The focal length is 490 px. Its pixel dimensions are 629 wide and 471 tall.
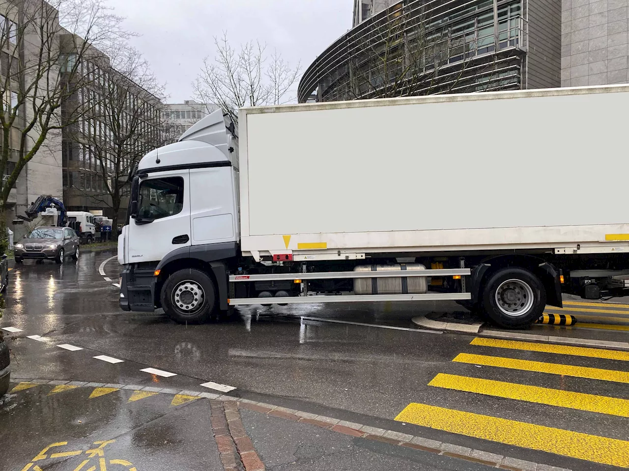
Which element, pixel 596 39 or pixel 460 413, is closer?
pixel 460 413

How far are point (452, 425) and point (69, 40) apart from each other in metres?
31.0

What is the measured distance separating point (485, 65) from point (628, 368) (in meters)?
18.8

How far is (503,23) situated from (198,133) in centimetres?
2104

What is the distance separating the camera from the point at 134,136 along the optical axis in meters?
42.1

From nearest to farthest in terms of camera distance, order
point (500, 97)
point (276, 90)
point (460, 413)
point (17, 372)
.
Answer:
point (460, 413) < point (17, 372) < point (500, 97) < point (276, 90)

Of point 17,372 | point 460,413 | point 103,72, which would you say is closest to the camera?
point 460,413

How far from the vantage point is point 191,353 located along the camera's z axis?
22.4ft

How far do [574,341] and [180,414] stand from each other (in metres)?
5.69

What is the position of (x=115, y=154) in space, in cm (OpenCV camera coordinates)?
(-1688, -685, 4116)

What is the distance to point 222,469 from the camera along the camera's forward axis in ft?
11.3

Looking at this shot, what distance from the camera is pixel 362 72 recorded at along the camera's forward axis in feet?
62.8

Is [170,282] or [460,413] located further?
[170,282]

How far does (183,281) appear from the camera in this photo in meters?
8.42

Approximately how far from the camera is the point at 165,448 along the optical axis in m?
3.80

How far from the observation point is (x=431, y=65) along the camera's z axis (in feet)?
61.2

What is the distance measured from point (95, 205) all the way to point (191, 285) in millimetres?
64557

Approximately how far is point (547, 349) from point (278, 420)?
171 inches

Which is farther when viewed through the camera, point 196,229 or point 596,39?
point 596,39

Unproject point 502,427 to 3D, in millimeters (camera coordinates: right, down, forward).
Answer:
(1628, 1657, 4195)

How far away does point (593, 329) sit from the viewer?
26.2ft

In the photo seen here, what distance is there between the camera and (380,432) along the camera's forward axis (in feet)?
13.4

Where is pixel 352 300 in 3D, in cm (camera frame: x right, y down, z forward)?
(62, 107, 797)
